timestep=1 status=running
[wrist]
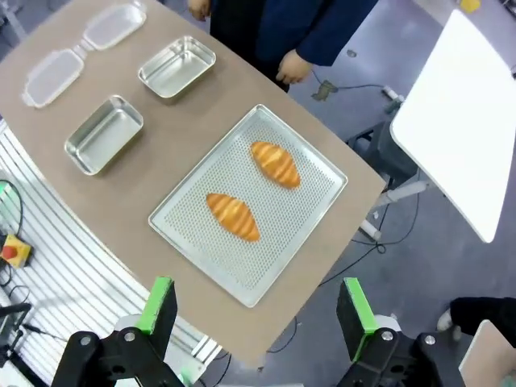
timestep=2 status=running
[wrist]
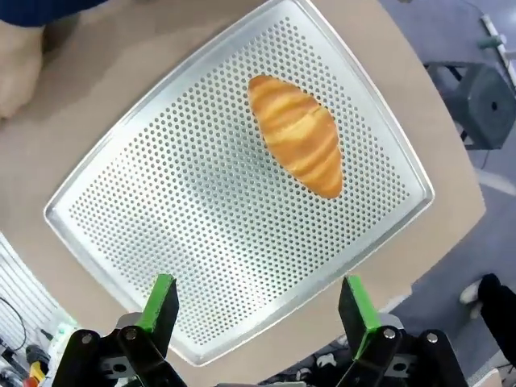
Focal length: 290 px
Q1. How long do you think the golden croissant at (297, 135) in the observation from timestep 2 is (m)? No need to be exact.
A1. 0.13 m

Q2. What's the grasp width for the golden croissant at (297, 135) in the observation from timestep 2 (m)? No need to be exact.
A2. 0.07 m

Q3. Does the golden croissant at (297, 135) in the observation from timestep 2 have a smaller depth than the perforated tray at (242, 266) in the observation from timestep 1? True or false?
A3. True

